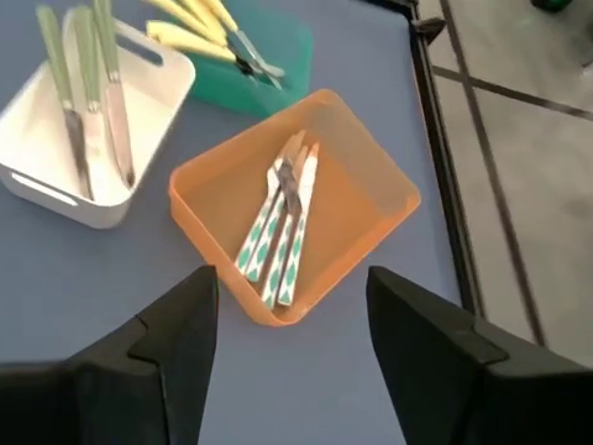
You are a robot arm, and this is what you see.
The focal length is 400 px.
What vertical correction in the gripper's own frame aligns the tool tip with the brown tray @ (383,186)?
Move the gripper 83 mm down.
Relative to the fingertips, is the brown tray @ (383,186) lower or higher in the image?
The brown tray @ (383,186) is higher in the image.
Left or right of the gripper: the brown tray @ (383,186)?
Pretty sure it's right.
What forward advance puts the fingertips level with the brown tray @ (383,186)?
Approx. 399 mm.
